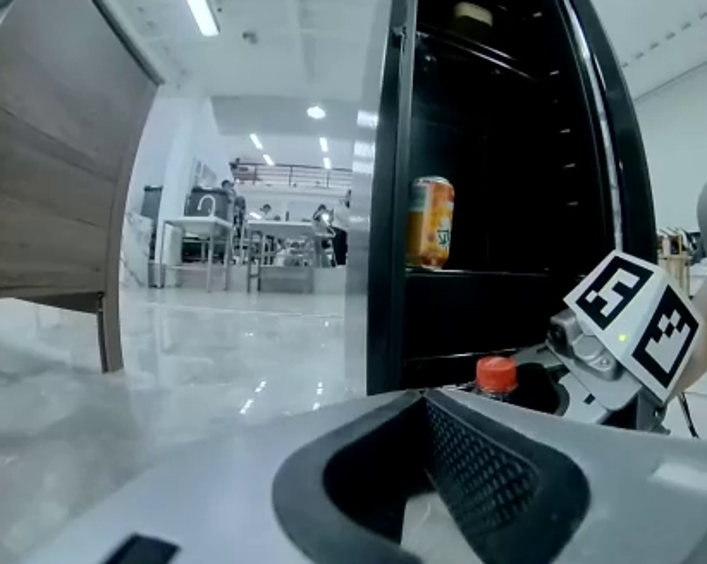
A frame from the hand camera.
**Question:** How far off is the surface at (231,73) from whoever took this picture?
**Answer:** I'd estimate 113.0 inches.

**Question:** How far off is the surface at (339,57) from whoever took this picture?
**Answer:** I'd estimate 102.2 inches.

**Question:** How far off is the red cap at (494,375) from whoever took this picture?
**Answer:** I'd estimate 6.7 inches.

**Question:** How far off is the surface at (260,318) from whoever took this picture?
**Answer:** I'd estimate 57.1 inches.

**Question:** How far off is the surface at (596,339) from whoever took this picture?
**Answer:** I'd estimate 5.4 inches.

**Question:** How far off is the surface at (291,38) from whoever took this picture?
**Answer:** I'd estimate 90.1 inches.

